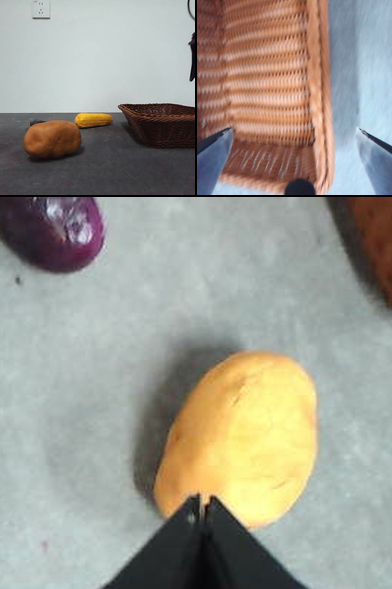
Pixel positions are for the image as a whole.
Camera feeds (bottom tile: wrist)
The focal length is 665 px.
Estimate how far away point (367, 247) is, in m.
0.414
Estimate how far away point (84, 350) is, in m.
0.292
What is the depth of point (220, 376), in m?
0.280
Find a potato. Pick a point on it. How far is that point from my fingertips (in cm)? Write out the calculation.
Where the fingertips would meet: at (201, 518), depth ≈ 13.3 cm
Potato: at (242, 435), depth ≈ 26.0 cm
Forward = object depth - fingertip depth = 26.0 - 13.3 = 12.7 cm
Right of the fingertips ≈ 1.6 cm
Down from the fingertips ≈ -0.7 cm
Distance = √(forward² + right² + down²) = √(12.7² + 1.6² + (-0.7)²) = 12.8 cm
